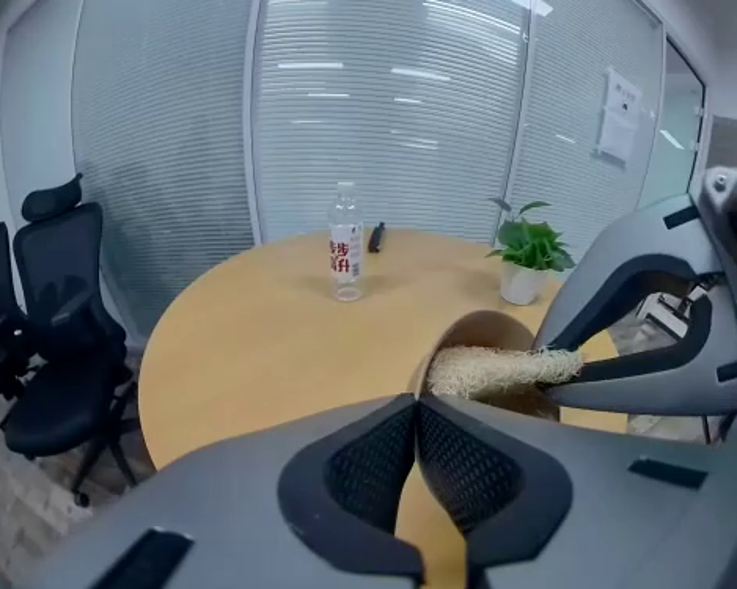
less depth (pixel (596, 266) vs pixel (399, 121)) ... Pixel (596, 266).
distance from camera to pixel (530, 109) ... 66.1 cm.
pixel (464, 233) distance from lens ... 95.6 cm.
